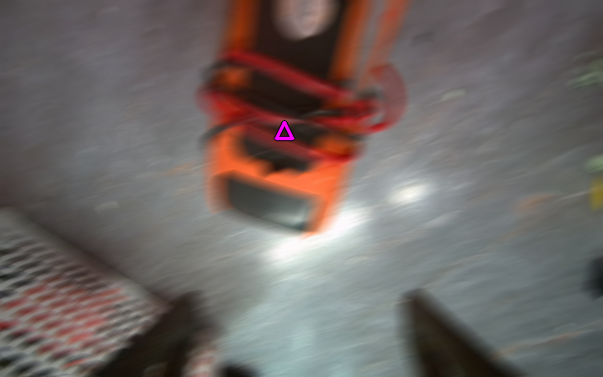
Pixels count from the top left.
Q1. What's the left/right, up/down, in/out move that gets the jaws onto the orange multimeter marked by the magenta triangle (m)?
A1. left: 0.008 m, up: 0.064 m and forward: 0.037 m

